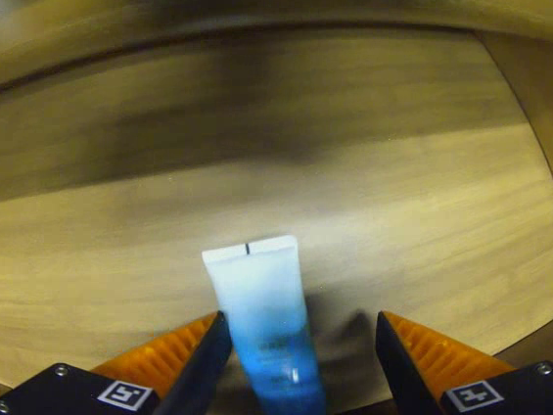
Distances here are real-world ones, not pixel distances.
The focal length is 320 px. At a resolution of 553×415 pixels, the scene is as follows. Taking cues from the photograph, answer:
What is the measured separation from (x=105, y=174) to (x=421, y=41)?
0.849 ft

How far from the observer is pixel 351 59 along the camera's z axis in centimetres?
19.8

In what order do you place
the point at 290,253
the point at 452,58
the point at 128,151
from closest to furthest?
the point at 290,253 → the point at 128,151 → the point at 452,58

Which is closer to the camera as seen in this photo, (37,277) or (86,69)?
(37,277)

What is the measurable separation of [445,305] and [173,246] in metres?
0.160

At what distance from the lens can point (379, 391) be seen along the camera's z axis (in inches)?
6.05

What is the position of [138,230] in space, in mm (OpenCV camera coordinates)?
(-78, 16, 168)

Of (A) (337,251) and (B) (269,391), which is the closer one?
(B) (269,391)

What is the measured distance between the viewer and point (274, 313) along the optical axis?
14.1 centimetres

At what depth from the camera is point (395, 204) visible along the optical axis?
0.175m

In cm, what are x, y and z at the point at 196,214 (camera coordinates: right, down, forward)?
(-4.4, 0.5, 17.1)

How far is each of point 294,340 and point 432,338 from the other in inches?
2.46

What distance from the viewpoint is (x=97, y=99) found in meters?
0.186

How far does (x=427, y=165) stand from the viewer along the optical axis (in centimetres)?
18.1

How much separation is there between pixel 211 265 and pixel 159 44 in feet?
0.603

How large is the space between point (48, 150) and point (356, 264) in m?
0.216

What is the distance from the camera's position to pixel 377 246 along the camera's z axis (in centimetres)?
16.9

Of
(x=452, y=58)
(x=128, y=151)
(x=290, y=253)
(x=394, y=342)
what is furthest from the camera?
(x=452, y=58)

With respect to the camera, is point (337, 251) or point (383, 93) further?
point (383, 93)

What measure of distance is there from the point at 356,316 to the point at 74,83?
26.2 centimetres

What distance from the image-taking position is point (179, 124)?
0.598ft

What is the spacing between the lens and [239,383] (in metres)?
0.155

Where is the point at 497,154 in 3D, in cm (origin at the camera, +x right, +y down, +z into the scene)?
(15.6, -4.1, 18.5)
